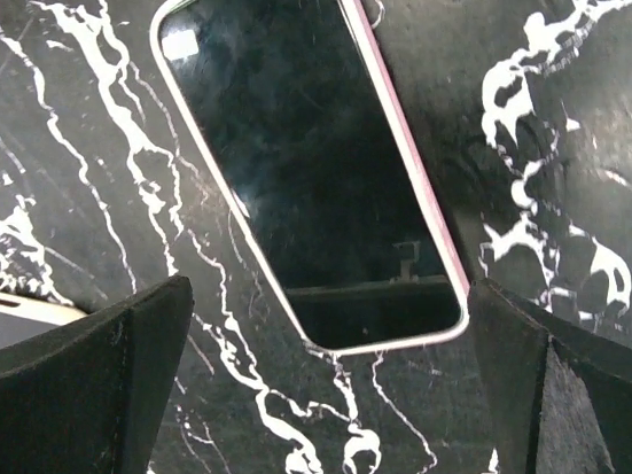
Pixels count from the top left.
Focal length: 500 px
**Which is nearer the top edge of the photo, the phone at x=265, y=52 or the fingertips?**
The phone at x=265, y=52 is nearer the top of the photo than the fingertips.

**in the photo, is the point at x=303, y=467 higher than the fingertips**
No.

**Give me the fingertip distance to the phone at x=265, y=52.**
0.081 m in a straight line.

